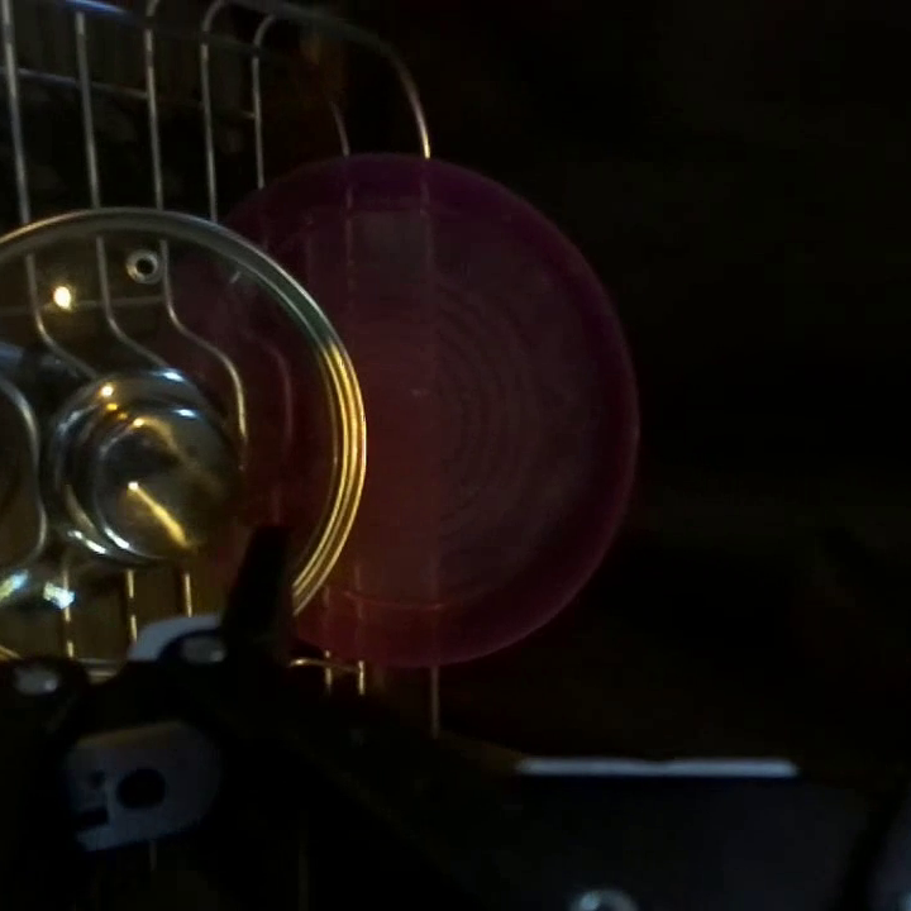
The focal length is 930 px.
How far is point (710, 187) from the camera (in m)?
0.369
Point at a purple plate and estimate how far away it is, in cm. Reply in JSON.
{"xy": [516, 416], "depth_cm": 32.6}
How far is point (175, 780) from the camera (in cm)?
11.5
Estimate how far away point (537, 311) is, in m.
0.311
